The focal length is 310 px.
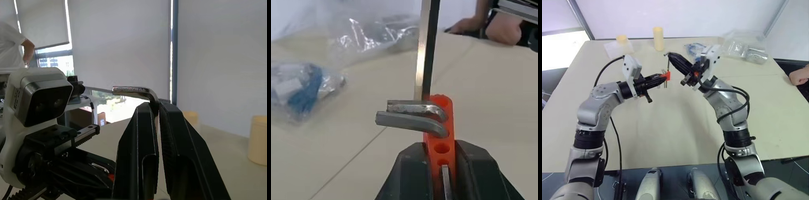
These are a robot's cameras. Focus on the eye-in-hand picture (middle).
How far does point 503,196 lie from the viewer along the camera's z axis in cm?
6.6

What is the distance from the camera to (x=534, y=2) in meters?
0.095

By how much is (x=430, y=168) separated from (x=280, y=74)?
1.457ft

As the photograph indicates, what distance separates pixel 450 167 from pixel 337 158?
287 mm

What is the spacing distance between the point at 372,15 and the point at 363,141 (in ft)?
1.152

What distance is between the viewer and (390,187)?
7.1cm

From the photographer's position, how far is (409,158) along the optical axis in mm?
78

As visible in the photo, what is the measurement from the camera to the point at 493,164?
0.075 meters

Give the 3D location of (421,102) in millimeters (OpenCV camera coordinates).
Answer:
(5, 1, 89)

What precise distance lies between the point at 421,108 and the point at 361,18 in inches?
22.56

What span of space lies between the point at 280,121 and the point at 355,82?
0.488 feet

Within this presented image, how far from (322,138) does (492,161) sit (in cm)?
33.5

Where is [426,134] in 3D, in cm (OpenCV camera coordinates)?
(0.6, 1.0, 8.8)

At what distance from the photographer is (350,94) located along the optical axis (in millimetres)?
490

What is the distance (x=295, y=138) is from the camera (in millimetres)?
386

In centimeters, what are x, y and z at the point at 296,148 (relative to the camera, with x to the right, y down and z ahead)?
(-12.6, 5.7, 36.6)

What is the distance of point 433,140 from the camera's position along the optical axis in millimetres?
85

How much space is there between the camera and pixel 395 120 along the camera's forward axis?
8.7 cm
